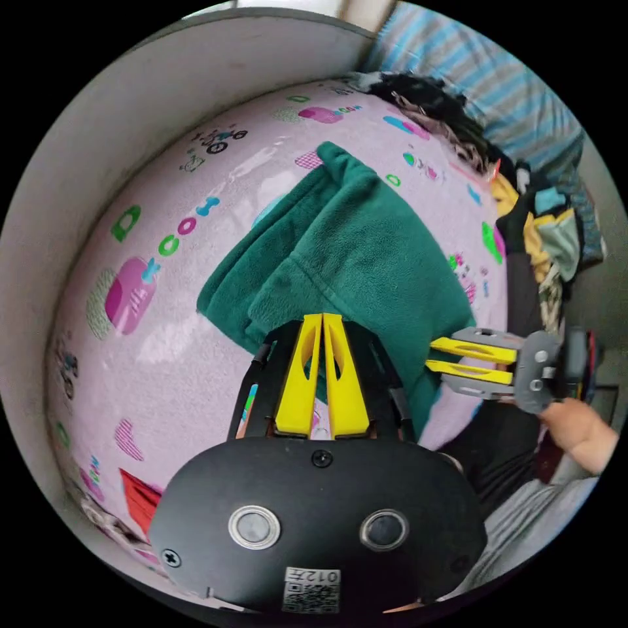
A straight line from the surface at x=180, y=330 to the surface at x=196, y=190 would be 29.8 centimetres long.
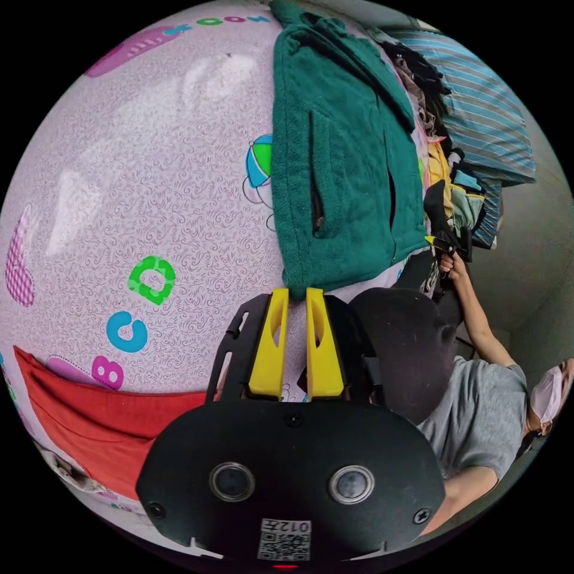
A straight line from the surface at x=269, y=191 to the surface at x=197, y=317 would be 15.7 centimetres long.
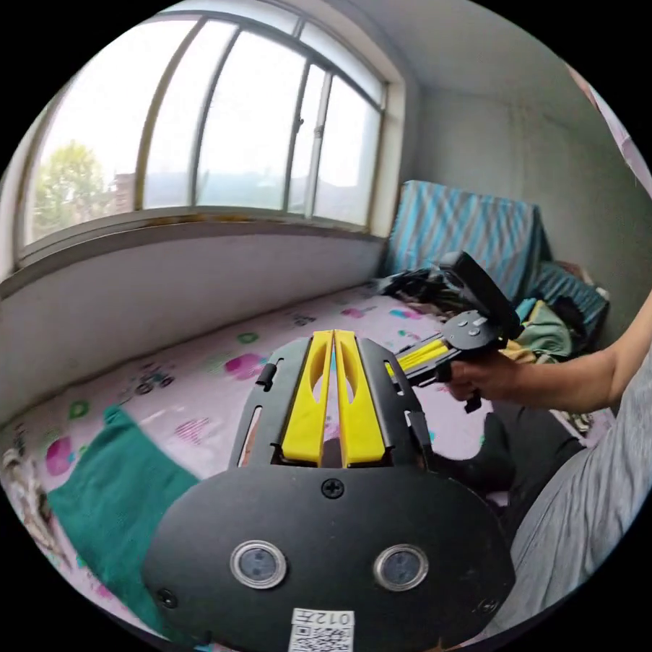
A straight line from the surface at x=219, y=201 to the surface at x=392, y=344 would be 122.0 centimetres long.
